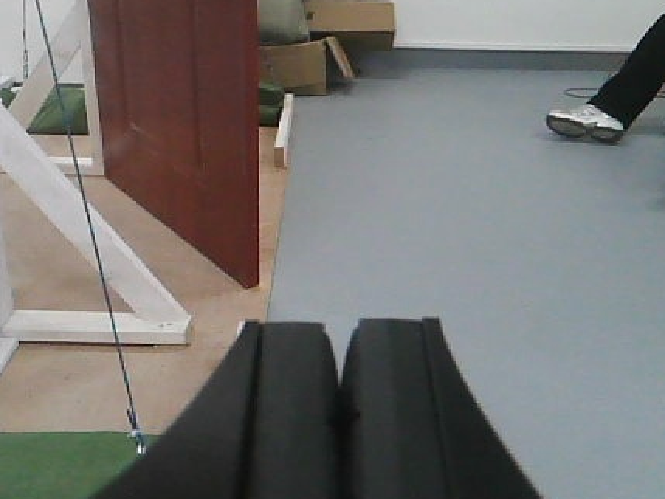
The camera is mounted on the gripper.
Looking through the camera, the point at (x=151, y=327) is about 1.67 m away.
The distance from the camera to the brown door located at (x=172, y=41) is 1.86 m.
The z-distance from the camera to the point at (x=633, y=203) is 2.46 m.
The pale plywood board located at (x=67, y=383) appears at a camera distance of 1.56 m.
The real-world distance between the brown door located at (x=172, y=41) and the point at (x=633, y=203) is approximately 1.53 m.
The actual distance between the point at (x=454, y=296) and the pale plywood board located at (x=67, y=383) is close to 0.92 m.
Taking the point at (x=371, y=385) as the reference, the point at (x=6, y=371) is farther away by 1.49 m.
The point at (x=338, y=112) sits 3.27 m from the camera.
